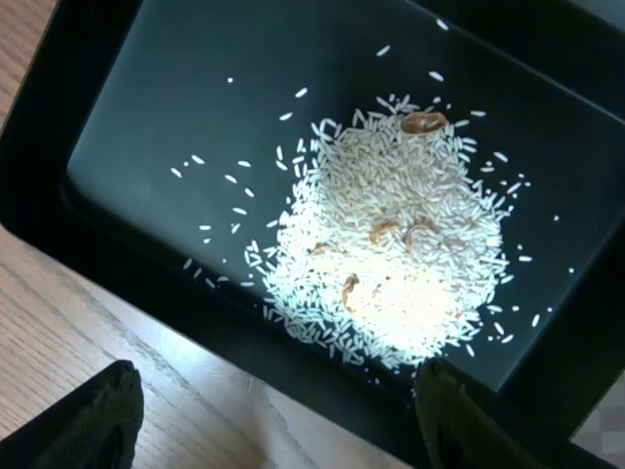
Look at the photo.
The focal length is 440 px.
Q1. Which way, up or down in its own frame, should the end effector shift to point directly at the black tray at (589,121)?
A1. up

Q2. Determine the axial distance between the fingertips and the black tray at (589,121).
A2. about 12.8 centimeters

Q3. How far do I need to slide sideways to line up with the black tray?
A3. 14.3 centimeters to the right

